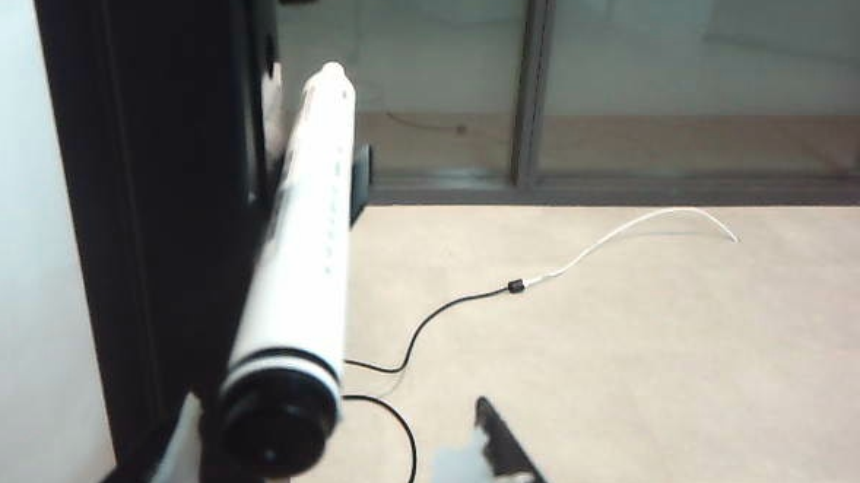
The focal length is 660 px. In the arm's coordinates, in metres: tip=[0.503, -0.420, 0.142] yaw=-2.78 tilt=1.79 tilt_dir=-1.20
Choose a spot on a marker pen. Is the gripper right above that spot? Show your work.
Marker pen: at (302, 240)
Where the gripper would land: (339, 406)
Gap right in the picture ~ -0.008 m
Gap up in the picture ~ 0.017 m
Picture right, in the arm's axes = (cos(yaw), sin(yaw)) = (cos(-2.78), sin(-2.78)) = (-0.935, -0.354)
Picture up, in the arm's axes = (-sin(yaw), cos(yaw)) = (0.354, -0.935)
Move = gap right * picture right + gap up * picture up = -0.008 * (-0.935, -0.354) + 0.017 * (0.354, -0.935) = (0.013, -0.013) m
Target = tip + move = (0.503, -0.420) + (0.013, -0.013) = (0.516, -0.433) m
Distance to move = sqrt(0.013**2 + (-0.013)**2) = 0.018 m
Lined up (within 0.02 m)? 0.018 < 0.02, so yes
